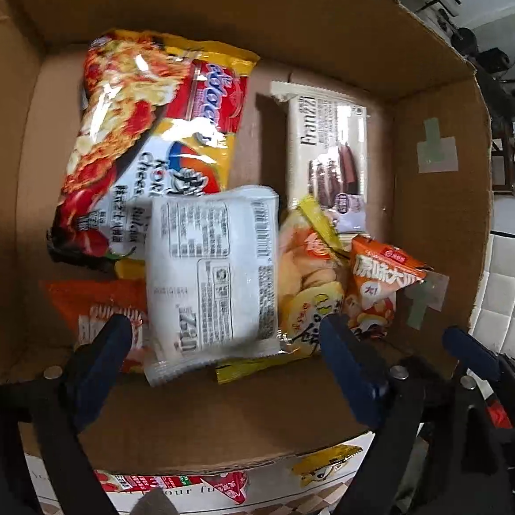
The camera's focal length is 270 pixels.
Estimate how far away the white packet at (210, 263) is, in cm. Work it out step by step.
Real span ≈ 7.9 cm
Edges: (209, 195), (212, 362)
Apparent span = √((212 − 209)² + (362 − 195)²) = 167 px
Depth = focal length × real span / apparent span = 270 × 7.9 / 167 = 12.8 cm
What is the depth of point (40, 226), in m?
0.154
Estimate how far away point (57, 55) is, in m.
0.137
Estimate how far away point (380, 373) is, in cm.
6.6
